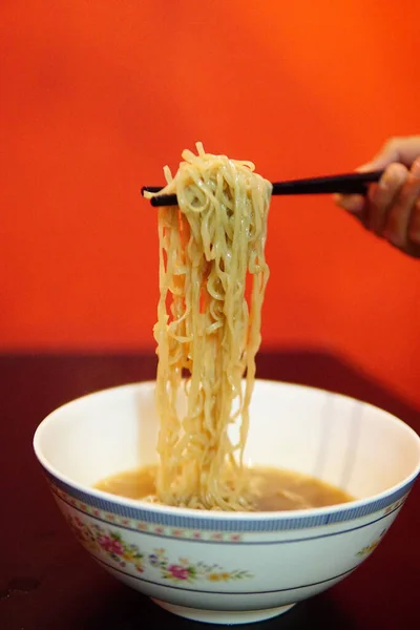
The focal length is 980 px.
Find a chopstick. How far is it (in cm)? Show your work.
Pixel: (299, 187)
Opposite edges: (142, 193), (379, 179)
Apparent span = √((379 - 142)² + (193 - 179)²) = 237 px
Physical span ≈ 12.2 cm
Distance from the camera = focal length × physical span / apparent span = 980 × 12.2 / 237 = 50.4 cm
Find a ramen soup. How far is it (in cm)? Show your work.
Pixel: (255, 485)
Opposite edges: (98, 483), (352, 498)
Apparent span = √((352 - 98)² + (498 - 483)²) = 254 px
Physical span ≈ 14.4 cm
Distance from the camera = focal length × physical span / apparent span = 980 × 14.4 / 254 = 55.6 cm
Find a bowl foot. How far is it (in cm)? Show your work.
Pixel: (223, 613)
Opposite edges: (152, 601), (289, 609)
Apparent span = √((289 - 152)² + (609 - 601)²) = 137 px
Physical span ≈ 6.1 cm
Distance from the camera = focal length × physical span / apparent span = 980 × 6.1 / 137 = 43.6 cm
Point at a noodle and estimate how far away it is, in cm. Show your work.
Pixel: (208, 326)
Opposite edges: (202, 508), (217, 155)
Apparent span = √((217 - 202)² + (508 - 155)²) = 353 px
Physical span ≈ 19.5 cm
Distance from the camera = focal length × physical span / apparent span = 980 × 19.5 / 353 = 54.1 cm
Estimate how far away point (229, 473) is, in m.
0.56
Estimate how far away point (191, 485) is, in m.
0.54
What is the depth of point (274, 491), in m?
0.56
